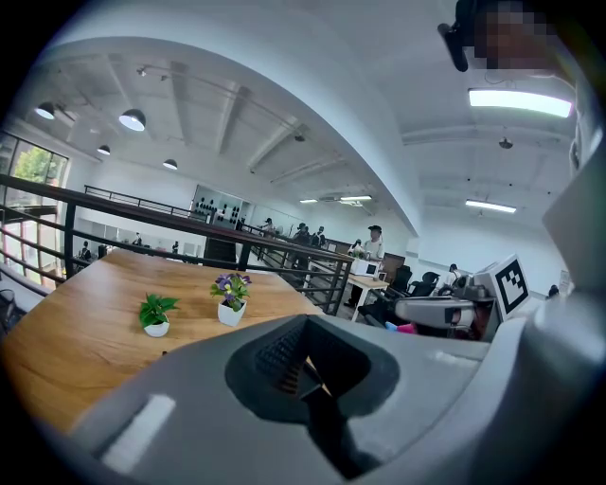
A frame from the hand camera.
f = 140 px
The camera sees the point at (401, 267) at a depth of 3.8 m.
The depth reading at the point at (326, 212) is 5.5 m.
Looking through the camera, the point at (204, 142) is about 3.7 m away.
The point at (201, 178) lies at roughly 4.1 m from the camera.
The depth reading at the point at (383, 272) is 4.3 m.
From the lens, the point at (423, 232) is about 3.6 m away.
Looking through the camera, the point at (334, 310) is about 1.7 m away.
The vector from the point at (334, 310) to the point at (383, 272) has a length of 3.4 m.
